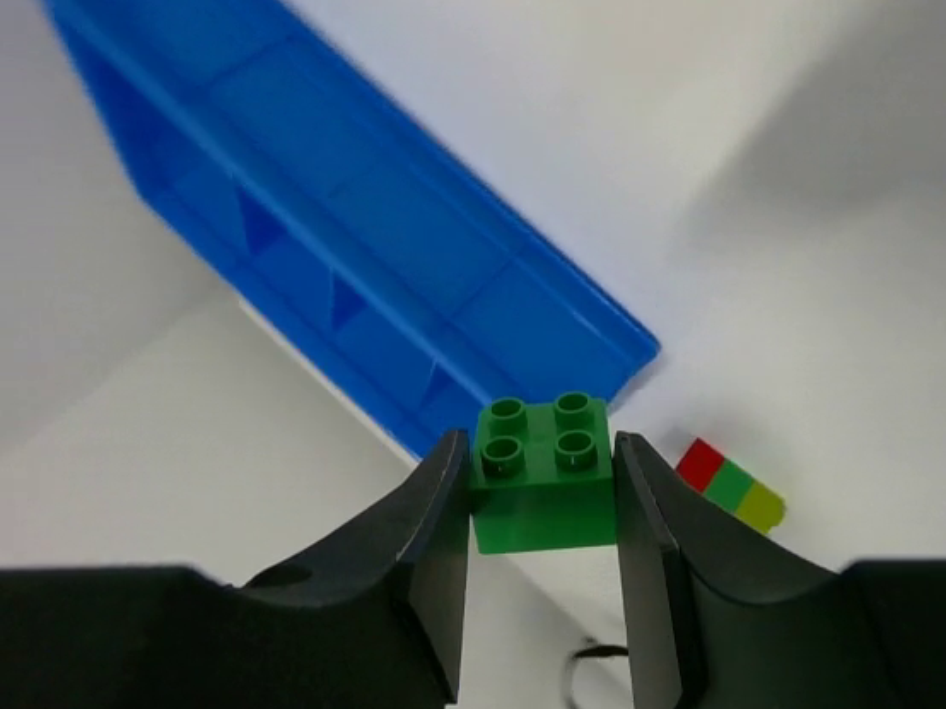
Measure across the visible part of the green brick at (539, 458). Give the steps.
Real span ≈ 3.5 cm
Edge pixels: (535, 404), (547, 549)
Apparent span = √((547 - 535)² + (549 - 404)²) = 145 px
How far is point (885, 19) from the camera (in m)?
0.17
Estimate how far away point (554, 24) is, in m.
0.24
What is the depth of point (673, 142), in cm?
24.4
